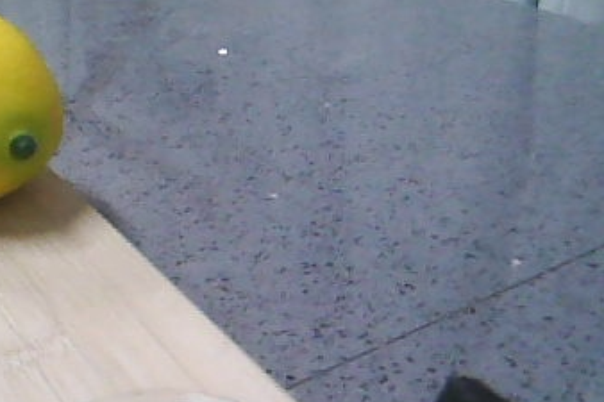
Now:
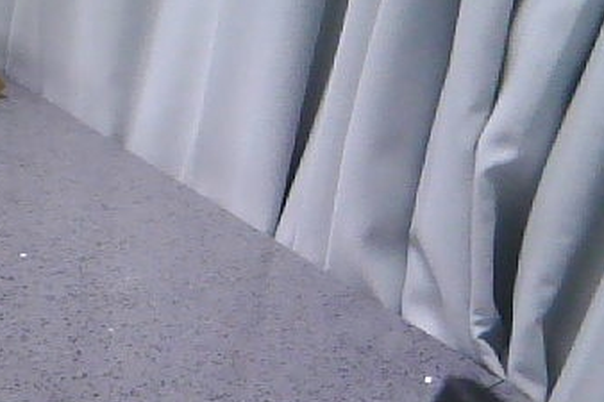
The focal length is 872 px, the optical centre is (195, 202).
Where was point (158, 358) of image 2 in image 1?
[389, 125]
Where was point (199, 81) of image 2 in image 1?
out of view
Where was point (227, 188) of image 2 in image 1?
out of view
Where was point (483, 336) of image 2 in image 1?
out of view
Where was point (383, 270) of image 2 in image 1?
out of view
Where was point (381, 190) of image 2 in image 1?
out of view
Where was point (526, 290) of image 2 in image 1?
out of view
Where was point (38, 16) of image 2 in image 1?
out of view
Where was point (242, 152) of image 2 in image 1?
out of view
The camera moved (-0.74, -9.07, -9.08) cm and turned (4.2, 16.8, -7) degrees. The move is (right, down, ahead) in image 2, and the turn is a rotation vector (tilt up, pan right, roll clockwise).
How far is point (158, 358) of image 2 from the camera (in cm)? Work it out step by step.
Match in image 1: (389, 125)
Lens distortion: small
Corrected for the turn = (389, 125) rotated by (-4.2, -16.8, 7) degrees = (134, 199)
Shift in y = 199 - 358 = -159 px
Pixels from centre = 199 - 202 = -3 px
Depth = (focal length × move down - pixels from centre × move ahead) / shift = (872 × (-9.07) - (-3) × (-9.08)) / (-159) = (-7909.04 - 27.24) / (-159) = -7936.28 / (-159) = 49.9 cm
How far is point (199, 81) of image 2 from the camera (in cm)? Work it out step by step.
Match in image 1: out of view, so can't triangulate
Depth ≈ 72.7 cm
